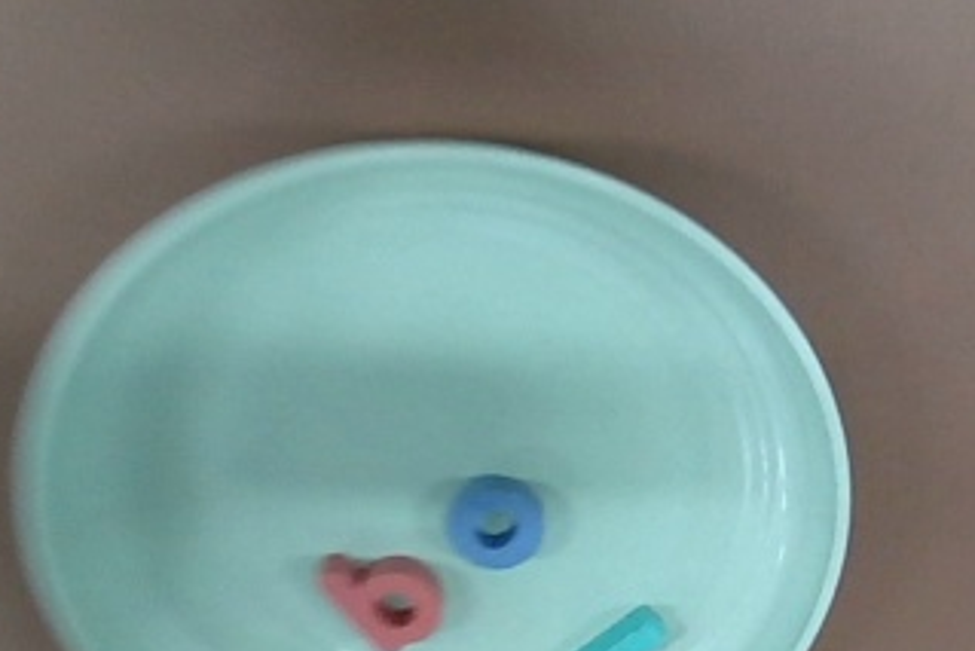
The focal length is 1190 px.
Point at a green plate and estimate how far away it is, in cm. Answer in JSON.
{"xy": [310, 316], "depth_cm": 28.1}
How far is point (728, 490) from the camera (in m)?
0.302
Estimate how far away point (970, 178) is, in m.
0.271
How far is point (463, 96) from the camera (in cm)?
26.1
